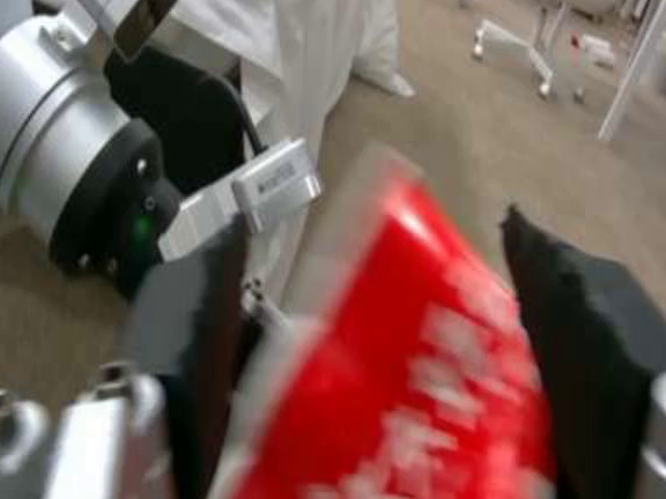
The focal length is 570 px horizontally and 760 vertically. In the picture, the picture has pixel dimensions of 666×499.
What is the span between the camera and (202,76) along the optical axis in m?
0.677

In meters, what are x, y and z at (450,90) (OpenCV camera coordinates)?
(0.464, -0.470, 2.237)

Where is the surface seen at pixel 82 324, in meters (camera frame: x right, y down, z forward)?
(-0.361, 0.081, 0.812)

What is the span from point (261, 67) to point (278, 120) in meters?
0.058

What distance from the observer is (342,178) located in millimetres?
1397

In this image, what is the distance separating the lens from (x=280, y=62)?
64.9 cm

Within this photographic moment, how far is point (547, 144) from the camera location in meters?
2.145

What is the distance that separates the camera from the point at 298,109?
2.343 ft

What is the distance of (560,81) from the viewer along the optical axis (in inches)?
117.62

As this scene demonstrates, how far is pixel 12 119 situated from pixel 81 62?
43 millimetres

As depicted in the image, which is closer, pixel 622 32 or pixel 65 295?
pixel 65 295

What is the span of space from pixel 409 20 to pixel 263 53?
242.5 cm

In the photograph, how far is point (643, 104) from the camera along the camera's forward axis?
3276 millimetres

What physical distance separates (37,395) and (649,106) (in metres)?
3.482

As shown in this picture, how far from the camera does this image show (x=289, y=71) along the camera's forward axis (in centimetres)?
67.2

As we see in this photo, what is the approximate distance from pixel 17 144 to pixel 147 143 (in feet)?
0.206

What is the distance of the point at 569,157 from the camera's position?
2.124 m

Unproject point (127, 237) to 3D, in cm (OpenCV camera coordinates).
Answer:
(-11.1, -0.5, 30.6)

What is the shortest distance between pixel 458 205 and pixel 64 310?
1009 millimetres
